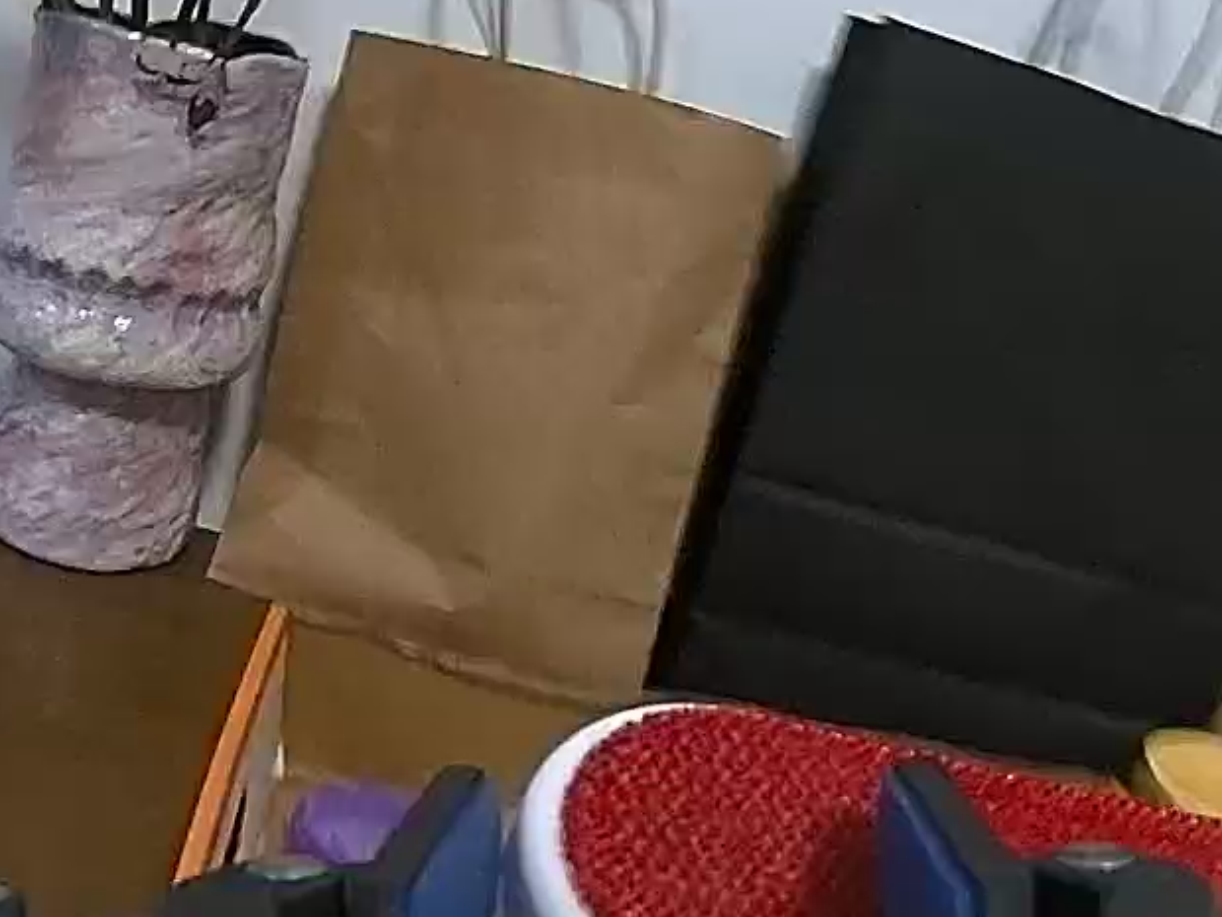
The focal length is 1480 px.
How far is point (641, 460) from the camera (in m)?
0.644
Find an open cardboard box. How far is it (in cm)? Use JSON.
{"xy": [393, 705], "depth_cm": 51.0}
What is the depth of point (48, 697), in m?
0.512
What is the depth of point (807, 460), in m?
0.618
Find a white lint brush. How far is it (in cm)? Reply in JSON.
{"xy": [826, 902], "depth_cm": 14.3}
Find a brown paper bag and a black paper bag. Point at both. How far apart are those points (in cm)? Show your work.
Brown paper bag: pixel (511, 350), depth ≈ 64.1 cm
Black paper bag: pixel (1023, 389), depth ≈ 61.3 cm
Gap across the image ≈ 22.0 cm
Depth gap = 64.1 − 61.3 = 2.8 cm
Straight-line distance = √(gap across the image² + depth gap²) = √(22.0² + 2.8²) = 22.2 cm
